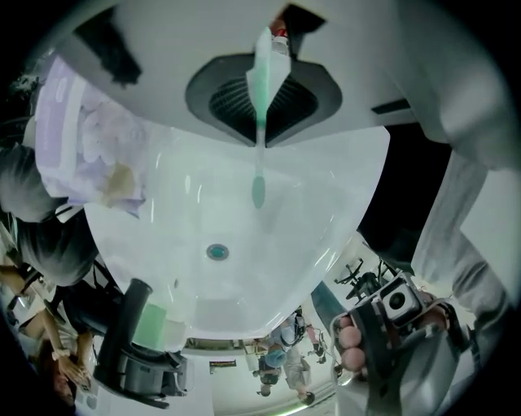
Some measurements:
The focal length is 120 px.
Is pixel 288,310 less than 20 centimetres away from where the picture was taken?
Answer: No.
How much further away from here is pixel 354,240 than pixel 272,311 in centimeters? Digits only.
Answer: 128.2
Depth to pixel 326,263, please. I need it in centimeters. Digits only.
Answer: 21.0
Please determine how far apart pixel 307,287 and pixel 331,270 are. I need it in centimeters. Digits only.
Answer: 206.0
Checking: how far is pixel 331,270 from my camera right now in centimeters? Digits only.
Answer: 173.5
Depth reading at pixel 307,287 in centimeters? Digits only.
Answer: 22.8
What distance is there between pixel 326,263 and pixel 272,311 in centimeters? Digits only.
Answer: 19.9
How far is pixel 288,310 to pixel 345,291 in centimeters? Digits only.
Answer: 294.2
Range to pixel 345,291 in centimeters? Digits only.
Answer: 200.9
